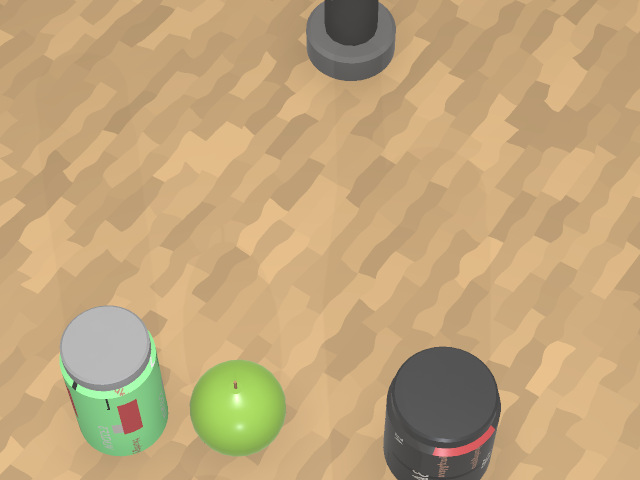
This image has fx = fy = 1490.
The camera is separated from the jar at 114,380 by 3.7 feet.
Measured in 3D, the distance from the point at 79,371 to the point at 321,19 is 1.6 feet.
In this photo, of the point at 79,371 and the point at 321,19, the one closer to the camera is the point at 79,371.
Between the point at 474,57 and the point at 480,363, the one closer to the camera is the point at 480,363.
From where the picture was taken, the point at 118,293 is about 4.3 feet away.
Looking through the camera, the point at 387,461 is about 4.0 feet away.
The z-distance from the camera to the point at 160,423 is 4.0 feet.
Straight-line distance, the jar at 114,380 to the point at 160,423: 0.4 feet.
